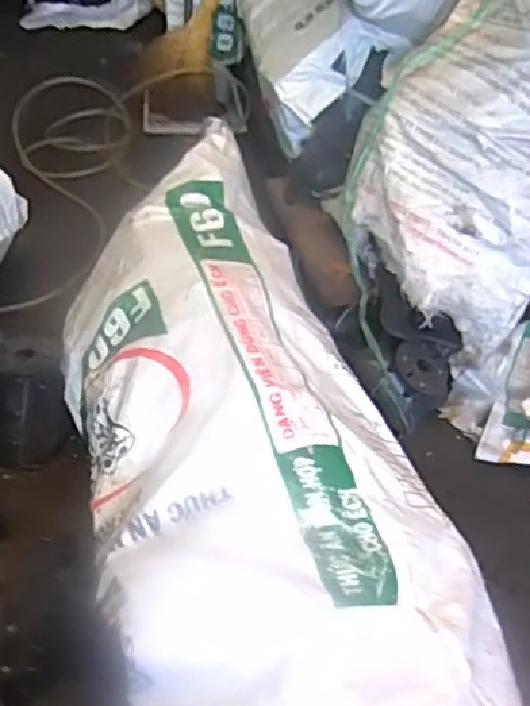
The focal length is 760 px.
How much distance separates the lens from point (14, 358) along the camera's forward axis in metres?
1.22

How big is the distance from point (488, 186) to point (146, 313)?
1.799 feet

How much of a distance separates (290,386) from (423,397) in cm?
51.9

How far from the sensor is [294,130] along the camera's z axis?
1587 millimetres

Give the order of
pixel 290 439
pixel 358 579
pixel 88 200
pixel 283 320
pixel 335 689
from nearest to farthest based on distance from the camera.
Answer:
1. pixel 335 689
2. pixel 358 579
3. pixel 290 439
4. pixel 283 320
5. pixel 88 200

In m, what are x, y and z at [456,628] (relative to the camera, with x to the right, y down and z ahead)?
(0.209, 0.300, 0.788)

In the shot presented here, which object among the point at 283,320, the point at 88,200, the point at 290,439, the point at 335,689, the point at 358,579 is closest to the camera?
the point at 335,689

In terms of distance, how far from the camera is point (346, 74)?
1533 millimetres

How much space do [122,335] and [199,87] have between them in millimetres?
1415

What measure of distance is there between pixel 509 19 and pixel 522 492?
27.88 inches

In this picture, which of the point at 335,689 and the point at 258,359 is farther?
the point at 258,359

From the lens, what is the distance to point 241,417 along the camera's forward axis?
0.87m

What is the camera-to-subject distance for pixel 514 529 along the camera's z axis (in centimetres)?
119.7

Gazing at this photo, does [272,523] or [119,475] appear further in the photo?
[119,475]

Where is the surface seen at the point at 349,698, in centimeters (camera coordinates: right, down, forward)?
(7.9, 32.1, 66.1)

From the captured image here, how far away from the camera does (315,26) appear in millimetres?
1633

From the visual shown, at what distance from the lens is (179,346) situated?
942mm

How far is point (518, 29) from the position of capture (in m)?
1.22

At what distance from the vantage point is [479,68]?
1228 mm

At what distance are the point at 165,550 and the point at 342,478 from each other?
0.21 meters

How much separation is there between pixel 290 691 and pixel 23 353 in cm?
77.1

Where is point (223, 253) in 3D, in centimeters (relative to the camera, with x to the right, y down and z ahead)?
(-5.6, -12.7, 105.1)

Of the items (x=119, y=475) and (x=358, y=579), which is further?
(x=119, y=475)
